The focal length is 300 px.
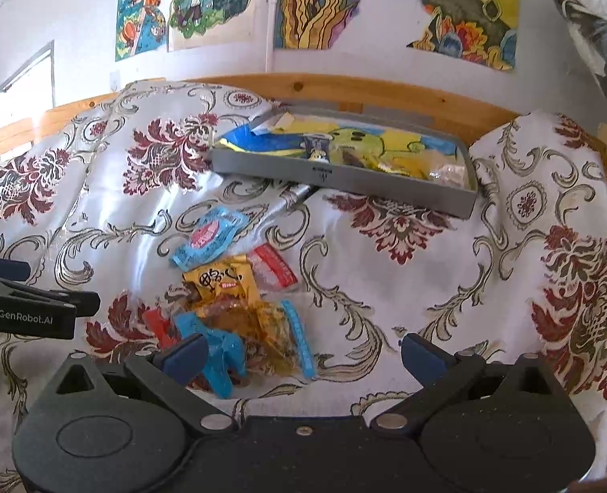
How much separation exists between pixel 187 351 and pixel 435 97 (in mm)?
575

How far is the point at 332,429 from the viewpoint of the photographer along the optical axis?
5.3 centimetres

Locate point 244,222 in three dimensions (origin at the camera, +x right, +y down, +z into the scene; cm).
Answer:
(-6.4, -2.6, 32.5)

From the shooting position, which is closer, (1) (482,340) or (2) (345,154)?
(1) (482,340)

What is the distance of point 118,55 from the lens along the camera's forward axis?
26.33 inches

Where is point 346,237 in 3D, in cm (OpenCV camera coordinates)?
(4.5, -1.0, 31.5)

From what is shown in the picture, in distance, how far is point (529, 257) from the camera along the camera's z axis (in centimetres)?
22.8

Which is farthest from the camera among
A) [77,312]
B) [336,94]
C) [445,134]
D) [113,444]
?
[336,94]

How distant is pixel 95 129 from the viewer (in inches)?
16.36

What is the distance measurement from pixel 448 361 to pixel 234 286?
0.189 m

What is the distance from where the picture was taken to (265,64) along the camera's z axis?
59.8 cm

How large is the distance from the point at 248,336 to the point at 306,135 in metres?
0.411

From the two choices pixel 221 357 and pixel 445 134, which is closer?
pixel 221 357

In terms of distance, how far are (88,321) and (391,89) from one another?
0.590 meters

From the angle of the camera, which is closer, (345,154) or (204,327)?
(204,327)

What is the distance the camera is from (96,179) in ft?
1.059

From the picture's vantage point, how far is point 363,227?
0.319 metres

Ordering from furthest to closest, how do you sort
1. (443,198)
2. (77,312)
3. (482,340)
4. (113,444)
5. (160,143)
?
(160,143) > (443,198) > (482,340) > (77,312) > (113,444)

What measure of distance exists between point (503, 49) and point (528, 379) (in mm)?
681

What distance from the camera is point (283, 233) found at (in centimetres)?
31.7

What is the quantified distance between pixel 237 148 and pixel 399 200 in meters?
0.240

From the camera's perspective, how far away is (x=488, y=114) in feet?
1.480

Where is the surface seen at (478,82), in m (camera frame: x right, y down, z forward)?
(0.365, -0.352, 0.480)
